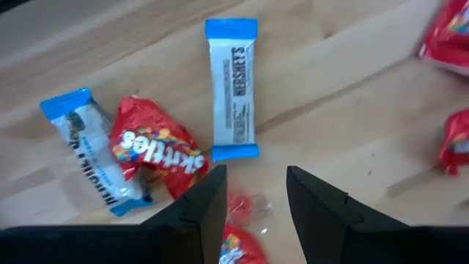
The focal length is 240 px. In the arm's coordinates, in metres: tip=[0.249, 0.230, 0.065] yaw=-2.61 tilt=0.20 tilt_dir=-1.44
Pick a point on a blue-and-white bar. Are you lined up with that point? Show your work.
Blue-and-white bar: pixel (234, 89)
Spot straight below the gripper: (244, 148)
Gap right in the picture ≈ -0.008 m
Gap up in the picture ≈ 0.040 m
Picture right, in the arm's axes = (cos(yaw), sin(yaw)) = (cos(-2.61), sin(-2.61)) = (-0.862, -0.507)
Picture up, in the arm's axes = (-sin(yaw), cos(yaw)) = (0.507, -0.862)
Move = gap right × picture right + gap up × picture up = -0.008 × (-0.862, -0.507) + 0.040 × (0.507, -0.862) = (0.027, -0.030) m
New position = tip + move = (0.249, 0.230) + (0.027, -0.030) = (0.276, 0.200) m
Distance to move = √(0.027² + (-0.030)²) = 0.040 m
Lined up (within 0.02 m)? 0.040 ≥ 0.02, so no
